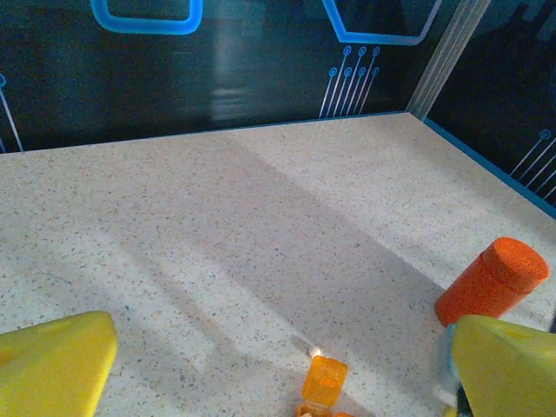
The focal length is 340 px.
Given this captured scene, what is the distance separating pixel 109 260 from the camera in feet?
1.13

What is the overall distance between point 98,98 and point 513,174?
749mm

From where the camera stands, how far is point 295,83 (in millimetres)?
604

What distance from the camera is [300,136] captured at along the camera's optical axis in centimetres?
60.0

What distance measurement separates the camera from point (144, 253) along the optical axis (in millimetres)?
358

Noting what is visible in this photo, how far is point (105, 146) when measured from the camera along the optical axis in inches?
18.57

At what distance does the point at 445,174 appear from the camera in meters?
0.61

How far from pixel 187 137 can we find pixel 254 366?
361mm

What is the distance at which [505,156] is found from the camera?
0.68 metres

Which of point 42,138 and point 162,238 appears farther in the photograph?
point 42,138

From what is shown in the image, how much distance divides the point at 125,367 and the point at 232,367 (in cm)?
8.8

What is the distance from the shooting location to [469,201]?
0.56m

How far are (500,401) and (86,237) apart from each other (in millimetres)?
381

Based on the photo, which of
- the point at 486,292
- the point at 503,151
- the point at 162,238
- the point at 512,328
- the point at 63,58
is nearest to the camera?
the point at 512,328

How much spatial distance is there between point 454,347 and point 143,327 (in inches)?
10.99

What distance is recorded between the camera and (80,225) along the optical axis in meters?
0.37

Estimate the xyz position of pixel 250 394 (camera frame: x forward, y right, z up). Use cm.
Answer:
(28.0, -2.3, -15.6)

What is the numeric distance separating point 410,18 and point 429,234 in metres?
0.43

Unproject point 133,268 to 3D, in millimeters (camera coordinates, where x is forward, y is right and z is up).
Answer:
(343, -147, -61)

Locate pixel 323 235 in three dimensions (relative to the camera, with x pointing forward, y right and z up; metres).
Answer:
(0.433, 0.058, -0.036)

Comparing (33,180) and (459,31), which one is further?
(459,31)

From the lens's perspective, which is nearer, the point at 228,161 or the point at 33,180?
the point at 33,180

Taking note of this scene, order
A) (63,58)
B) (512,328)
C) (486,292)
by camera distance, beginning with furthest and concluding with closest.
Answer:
(63,58)
(486,292)
(512,328)
